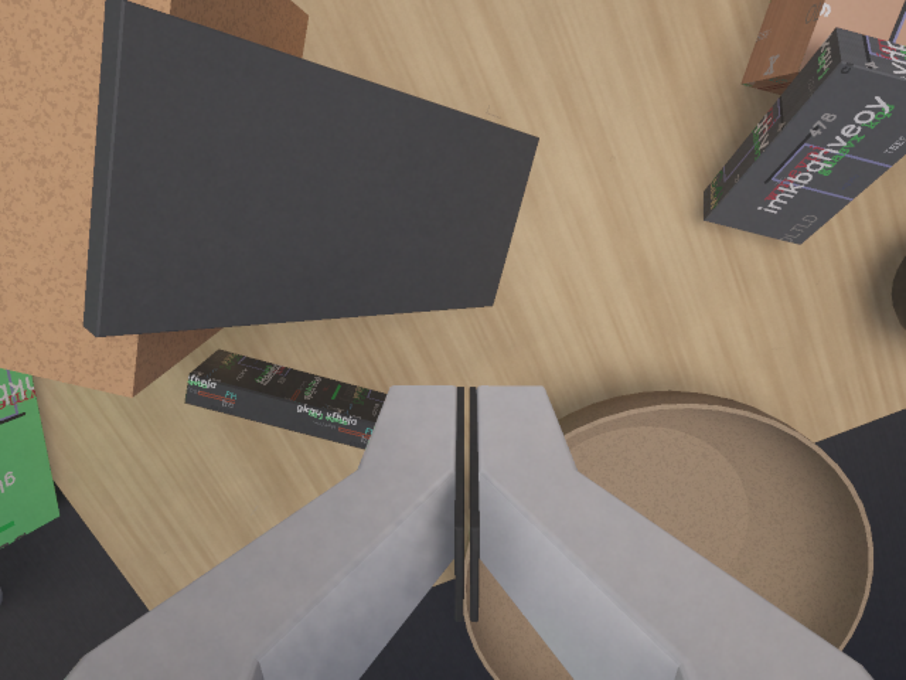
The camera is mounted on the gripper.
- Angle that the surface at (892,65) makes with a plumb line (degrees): 46
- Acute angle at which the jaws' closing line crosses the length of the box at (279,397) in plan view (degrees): 16
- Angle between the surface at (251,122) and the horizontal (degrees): 51
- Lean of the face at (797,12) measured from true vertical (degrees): 0
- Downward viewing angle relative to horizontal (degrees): 72
